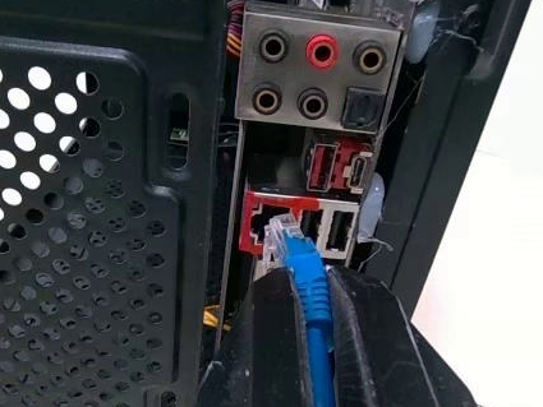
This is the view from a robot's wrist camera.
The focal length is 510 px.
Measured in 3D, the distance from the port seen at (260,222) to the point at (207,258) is 2 centimetres.
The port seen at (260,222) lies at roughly 14 centimetres from the camera.
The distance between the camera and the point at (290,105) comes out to 13 centimetres.
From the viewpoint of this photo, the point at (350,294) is 8 centimetres away.
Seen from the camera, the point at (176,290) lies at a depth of 15 centimetres.
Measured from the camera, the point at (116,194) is 14 centimetres away.
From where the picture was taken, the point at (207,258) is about 15 centimetres away.
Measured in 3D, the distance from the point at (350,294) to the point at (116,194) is 8 centimetres.
